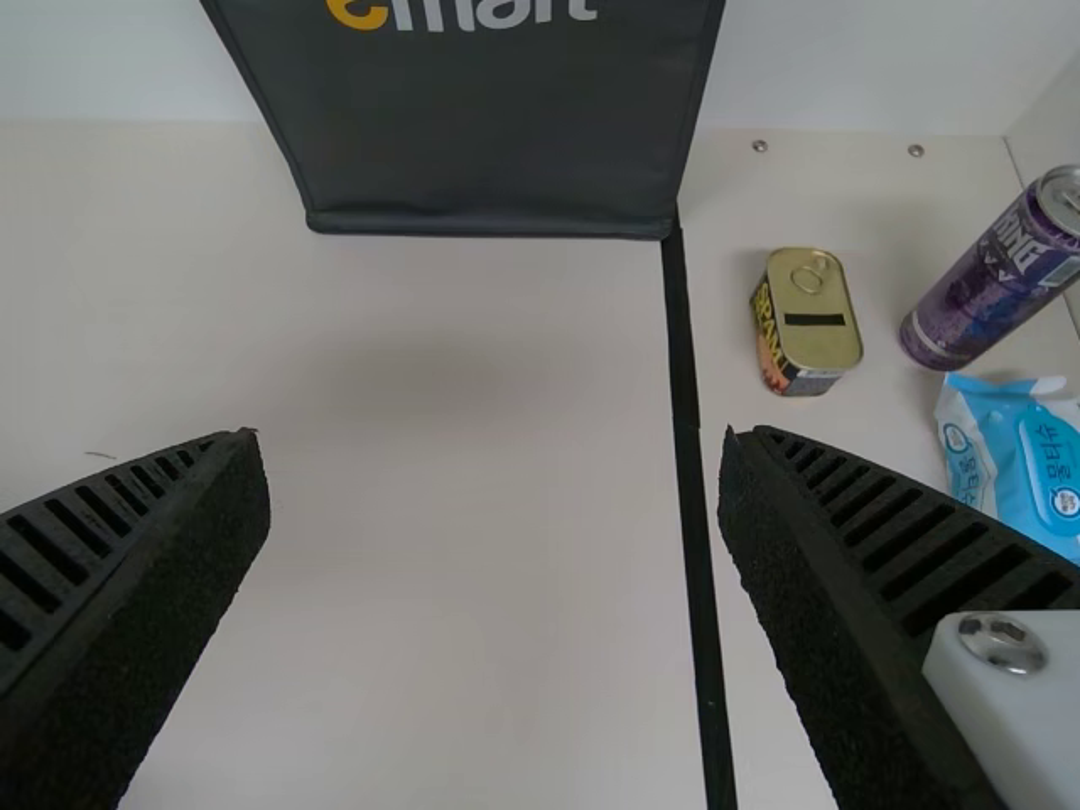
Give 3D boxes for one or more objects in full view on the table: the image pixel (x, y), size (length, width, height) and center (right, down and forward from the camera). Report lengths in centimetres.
1. gold rectangular tin can: [809, 336]; [10.2, 6.3, 4.7]; [18.5, -5.5, 47.9] cm

